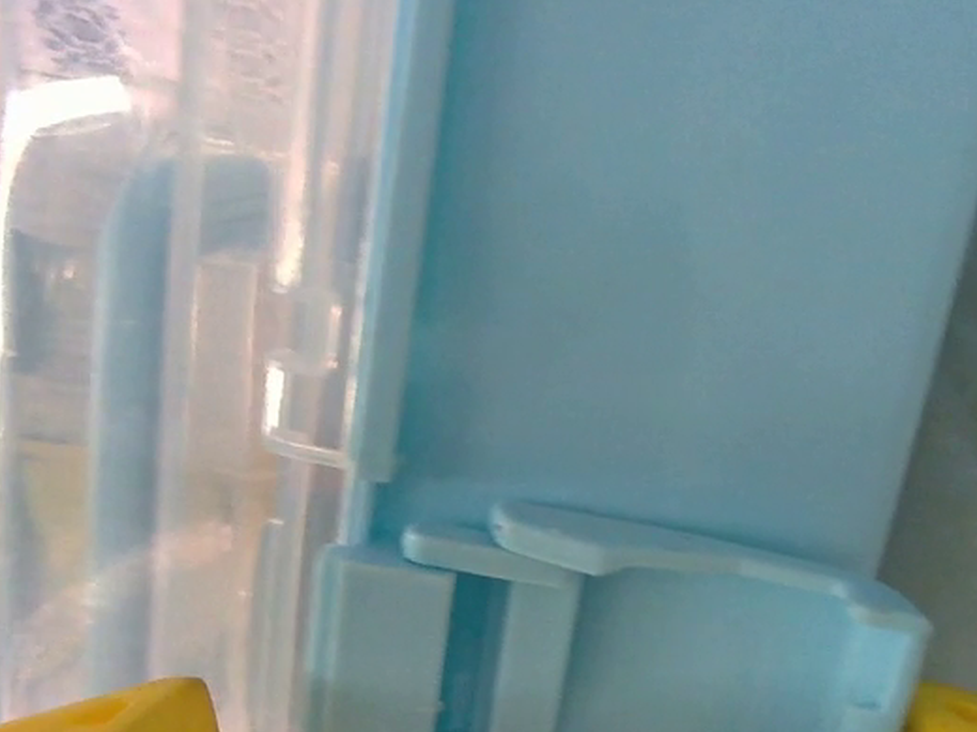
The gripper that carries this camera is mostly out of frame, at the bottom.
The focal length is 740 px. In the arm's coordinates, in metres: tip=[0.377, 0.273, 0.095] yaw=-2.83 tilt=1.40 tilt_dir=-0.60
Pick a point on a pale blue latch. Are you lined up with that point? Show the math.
Pale blue latch: pixel (626, 672)
Where the gripper would land if lowered straight down: (537, 714)
Gap right in the picture ≈ 0.017 m
Gap up in the picture ≈ 0.003 m
Picture right, in the arm's axes = (cos(yaw), sin(yaw)) = (cos(-2.83), sin(-2.83)) = (-0.952, -0.307)
Picture up, in the arm's axes = (-sin(yaw), cos(yaw)) = (0.307, -0.952)
Move = gap right * picture right + gap up * picture up = 0.017 * (-0.952, -0.307) + 0.003 * (0.307, -0.952) = (-0.015, -0.008) m
Goal = tip + move = (0.377, 0.273) + (-0.015, -0.008) = (0.362, 0.265) m
Distance to move = sqrt((-0.015)^2 + (-0.008)^2) = 0.017 m
Lined up (within 0.02 m)? 0.017 < 0.02, so yes
